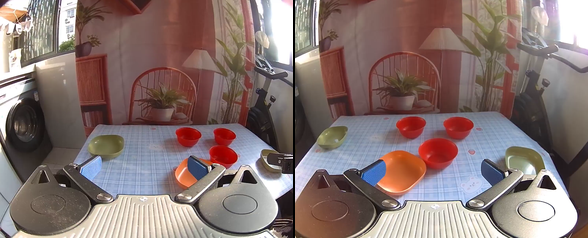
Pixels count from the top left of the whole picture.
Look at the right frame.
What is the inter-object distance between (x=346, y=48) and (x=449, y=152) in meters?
0.781

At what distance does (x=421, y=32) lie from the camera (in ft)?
2.202

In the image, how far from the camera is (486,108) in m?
0.928

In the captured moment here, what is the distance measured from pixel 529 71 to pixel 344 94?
1220 mm

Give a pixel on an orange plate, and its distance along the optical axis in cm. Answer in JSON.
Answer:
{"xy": [403, 171], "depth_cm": 40.7}

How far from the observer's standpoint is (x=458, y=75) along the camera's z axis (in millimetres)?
813

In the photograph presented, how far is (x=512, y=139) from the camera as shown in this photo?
22.44 inches

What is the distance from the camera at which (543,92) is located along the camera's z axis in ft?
2.727

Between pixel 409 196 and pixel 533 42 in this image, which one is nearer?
pixel 409 196

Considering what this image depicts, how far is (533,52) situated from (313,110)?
6.214ft

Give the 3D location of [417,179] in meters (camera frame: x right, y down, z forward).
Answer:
(-0.066, 0.168, 0.380)

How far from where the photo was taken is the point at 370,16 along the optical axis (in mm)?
583

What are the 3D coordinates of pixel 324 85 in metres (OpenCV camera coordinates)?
(-0.741, -0.226, 0.708)

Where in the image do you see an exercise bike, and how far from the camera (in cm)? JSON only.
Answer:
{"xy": [539, 91], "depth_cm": 79.0}

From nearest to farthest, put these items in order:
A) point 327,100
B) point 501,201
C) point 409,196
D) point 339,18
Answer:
point 501,201 < point 409,196 < point 339,18 < point 327,100

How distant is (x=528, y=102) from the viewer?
88.8 centimetres

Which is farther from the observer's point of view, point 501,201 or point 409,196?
point 409,196

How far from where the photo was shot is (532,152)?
0.448m

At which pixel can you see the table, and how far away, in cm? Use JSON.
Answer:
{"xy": [489, 130], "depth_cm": 63.4}

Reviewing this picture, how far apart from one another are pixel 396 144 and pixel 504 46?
0.794 m
